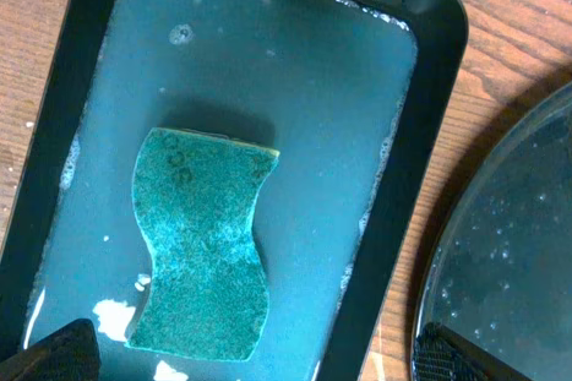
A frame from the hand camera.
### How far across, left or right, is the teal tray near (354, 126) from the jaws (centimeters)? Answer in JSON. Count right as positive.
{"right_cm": 5.8}

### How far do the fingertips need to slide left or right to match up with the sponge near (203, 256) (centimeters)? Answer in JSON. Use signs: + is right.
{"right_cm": -2.6}

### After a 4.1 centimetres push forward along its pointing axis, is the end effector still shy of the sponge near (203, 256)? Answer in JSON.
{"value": true}

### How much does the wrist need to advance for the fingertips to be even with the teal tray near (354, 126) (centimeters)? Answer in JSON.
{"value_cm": 16.0}

